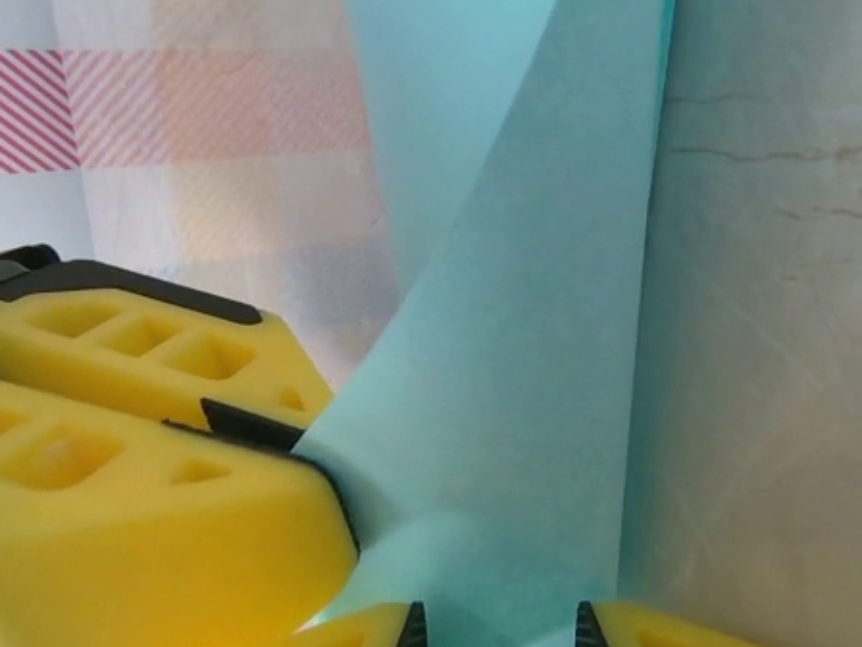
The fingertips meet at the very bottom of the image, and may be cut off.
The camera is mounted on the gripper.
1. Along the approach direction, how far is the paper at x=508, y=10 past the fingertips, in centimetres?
3 cm ahead.
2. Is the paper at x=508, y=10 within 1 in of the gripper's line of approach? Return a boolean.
false
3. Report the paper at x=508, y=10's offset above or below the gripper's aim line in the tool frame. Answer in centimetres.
Move 7 cm up.
